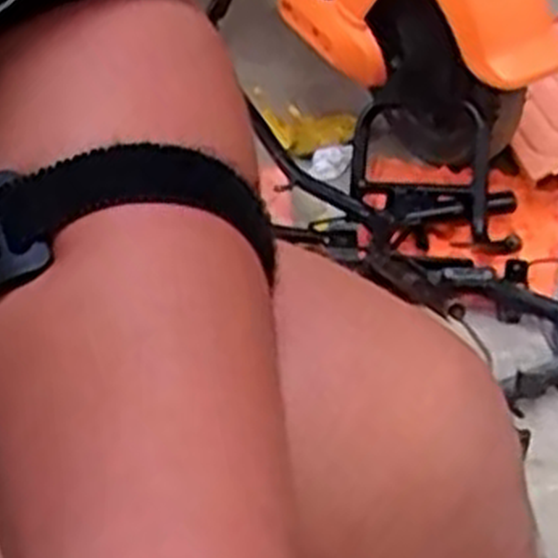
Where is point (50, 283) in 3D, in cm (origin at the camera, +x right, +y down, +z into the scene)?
(-5.0, 0.1, 21.5)

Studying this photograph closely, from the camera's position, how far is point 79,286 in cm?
21.0

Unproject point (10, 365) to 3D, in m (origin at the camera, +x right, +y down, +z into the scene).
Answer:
(-0.056, 0.018, 0.207)

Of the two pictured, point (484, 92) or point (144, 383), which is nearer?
point (144, 383)

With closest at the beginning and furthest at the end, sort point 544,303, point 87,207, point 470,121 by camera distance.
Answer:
point 87,207
point 544,303
point 470,121

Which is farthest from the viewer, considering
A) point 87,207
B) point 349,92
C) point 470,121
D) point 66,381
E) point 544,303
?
point 349,92

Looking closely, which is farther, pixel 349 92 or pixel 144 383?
pixel 349 92

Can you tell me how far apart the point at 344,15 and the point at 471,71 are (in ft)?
0.646

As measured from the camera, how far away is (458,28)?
1.107 meters

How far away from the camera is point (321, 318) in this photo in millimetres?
302

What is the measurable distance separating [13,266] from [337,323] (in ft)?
0.359

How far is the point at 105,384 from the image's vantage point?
0.188m

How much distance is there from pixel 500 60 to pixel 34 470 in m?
0.978

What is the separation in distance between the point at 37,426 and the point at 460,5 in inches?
38.61

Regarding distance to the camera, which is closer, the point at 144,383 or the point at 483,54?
the point at 144,383

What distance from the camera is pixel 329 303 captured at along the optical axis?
30.6 centimetres

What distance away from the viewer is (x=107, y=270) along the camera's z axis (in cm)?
21.3

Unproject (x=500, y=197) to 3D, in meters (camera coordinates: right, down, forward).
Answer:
(0.276, -0.101, 1.249)

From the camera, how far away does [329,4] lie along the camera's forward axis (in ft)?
4.111

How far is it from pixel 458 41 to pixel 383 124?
0.886 ft

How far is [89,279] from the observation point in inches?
8.28

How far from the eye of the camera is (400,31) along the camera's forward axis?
1.208 meters
